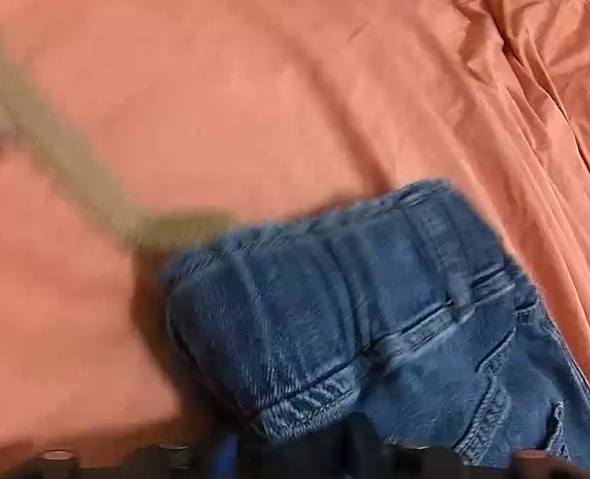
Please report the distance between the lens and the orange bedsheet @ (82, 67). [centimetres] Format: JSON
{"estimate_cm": 16.8}
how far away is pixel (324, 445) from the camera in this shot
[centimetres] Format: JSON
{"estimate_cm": 13.2}
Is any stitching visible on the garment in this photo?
Yes, stitching is visible on the garment.
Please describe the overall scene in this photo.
A folded blue denim garment lies on a wrinkled, orange-pink fabric surface. A blurred, tan, strap-like shape extends from the left side towards the garment. Dark, blurred shapes are visible along the bottom edge of the photo.
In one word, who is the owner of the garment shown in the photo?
Unknown; the photo cannot show this.
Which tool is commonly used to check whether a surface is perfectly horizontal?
A spirit level.
